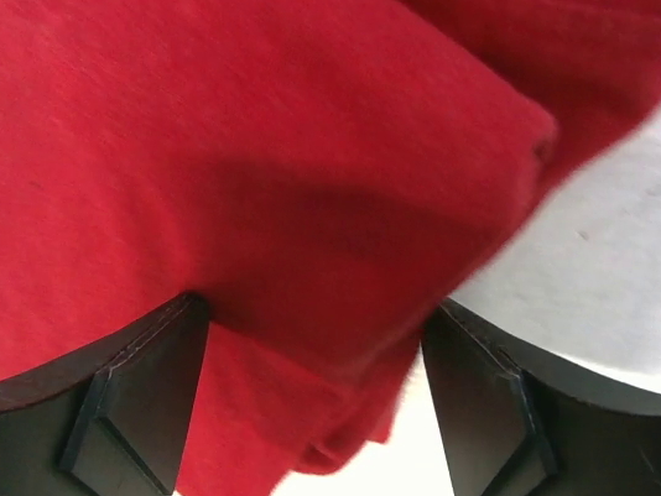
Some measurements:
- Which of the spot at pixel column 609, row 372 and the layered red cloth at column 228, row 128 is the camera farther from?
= spot at pixel column 609, row 372
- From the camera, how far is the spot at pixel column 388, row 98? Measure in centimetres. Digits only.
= 10.5
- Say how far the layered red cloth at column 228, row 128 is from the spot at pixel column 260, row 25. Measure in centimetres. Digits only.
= 2.5
